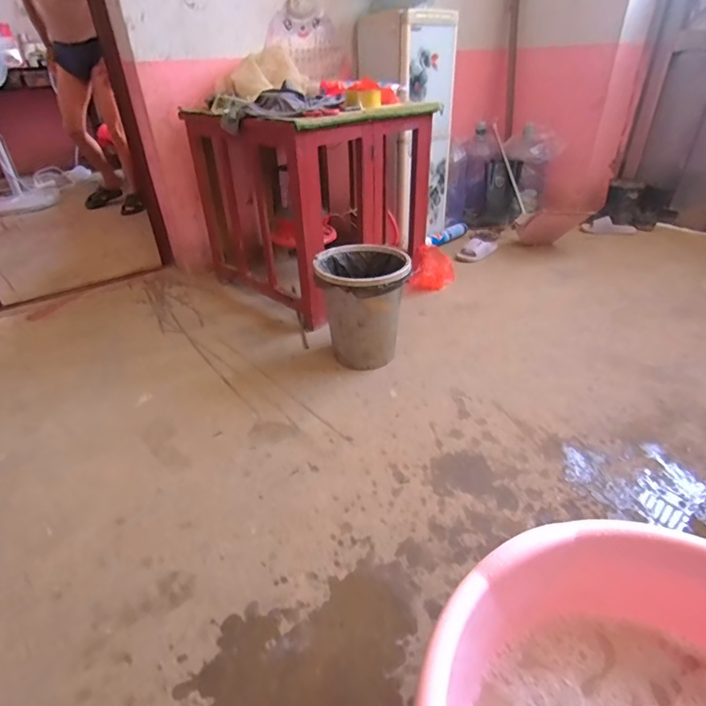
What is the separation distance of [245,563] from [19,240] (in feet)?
7.224

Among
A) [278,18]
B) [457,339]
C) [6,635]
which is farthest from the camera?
[278,18]

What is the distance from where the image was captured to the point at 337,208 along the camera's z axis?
2013 millimetres

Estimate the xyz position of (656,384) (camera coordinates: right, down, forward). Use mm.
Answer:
(818, 86, 1209)

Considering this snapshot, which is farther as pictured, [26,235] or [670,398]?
[26,235]

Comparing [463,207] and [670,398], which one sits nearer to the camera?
[670,398]

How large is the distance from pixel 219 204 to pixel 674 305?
1608mm

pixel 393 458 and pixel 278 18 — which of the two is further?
pixel 278 18

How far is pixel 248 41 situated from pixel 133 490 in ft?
4.989

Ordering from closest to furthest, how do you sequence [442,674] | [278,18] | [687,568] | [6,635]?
[442,674]
[687,568]
[6,635]
[278,18]

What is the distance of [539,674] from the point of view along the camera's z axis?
613 millimetres

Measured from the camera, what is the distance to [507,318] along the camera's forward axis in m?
1.501

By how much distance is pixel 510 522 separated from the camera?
88.0cm

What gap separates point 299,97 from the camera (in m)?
1.328

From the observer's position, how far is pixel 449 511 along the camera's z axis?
2.974 feet

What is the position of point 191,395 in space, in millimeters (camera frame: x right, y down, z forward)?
(-443, 116, 1232)

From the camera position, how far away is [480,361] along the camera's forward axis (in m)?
1.342

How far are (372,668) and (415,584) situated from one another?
0.152 m

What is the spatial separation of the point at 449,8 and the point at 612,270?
1.158 m

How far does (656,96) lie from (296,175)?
6.125 ft

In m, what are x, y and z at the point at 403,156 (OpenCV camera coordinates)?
(0.207, -0.810, 1.849)

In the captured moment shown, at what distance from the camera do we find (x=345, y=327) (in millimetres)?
1219

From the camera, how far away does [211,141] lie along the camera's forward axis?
148.5 cm
